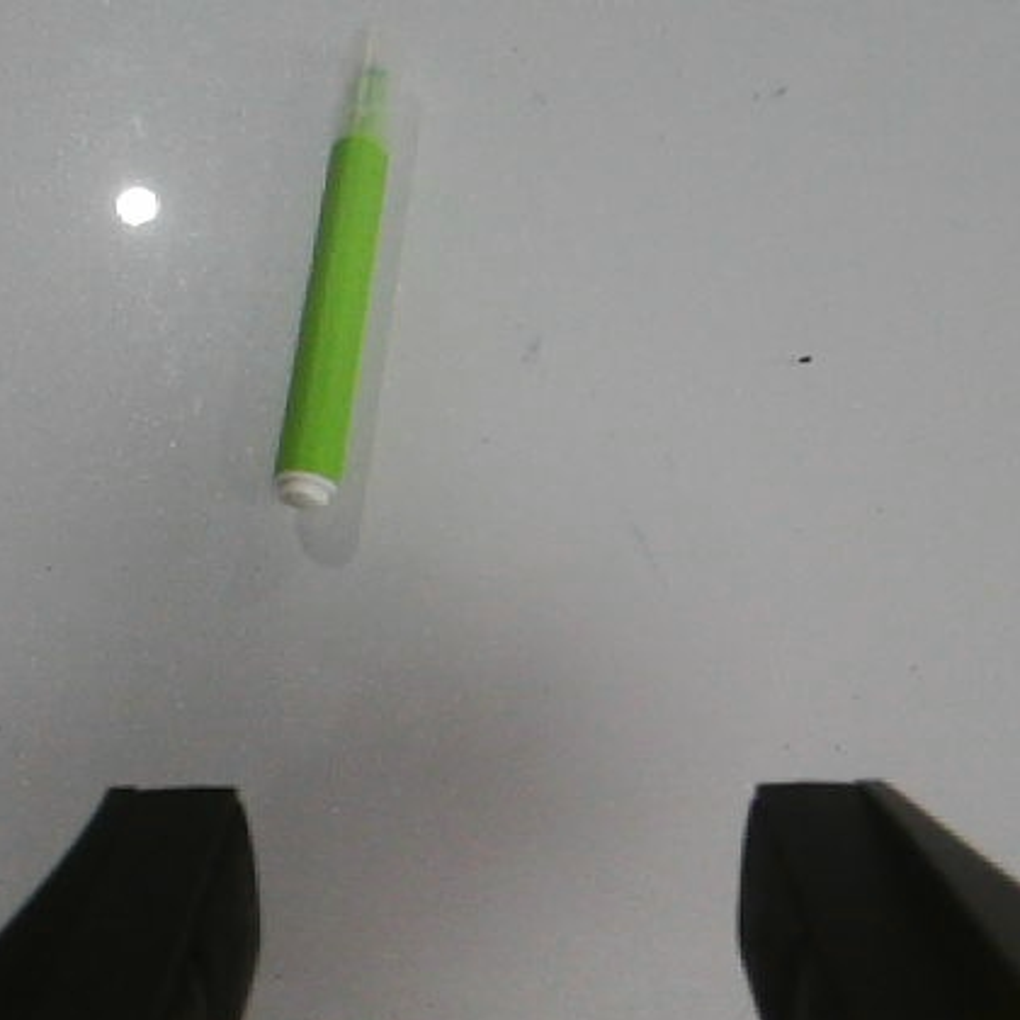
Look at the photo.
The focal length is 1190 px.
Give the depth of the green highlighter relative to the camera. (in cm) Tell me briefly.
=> About 29 cm from the camera.
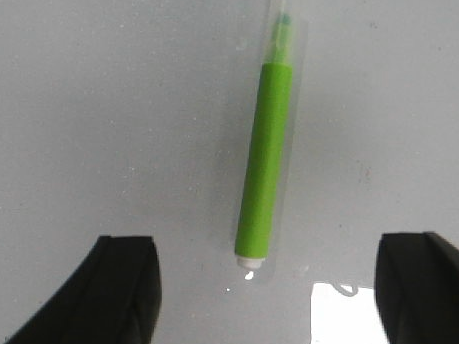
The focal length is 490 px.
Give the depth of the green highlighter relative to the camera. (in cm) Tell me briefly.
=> About 24 cm from the camera.
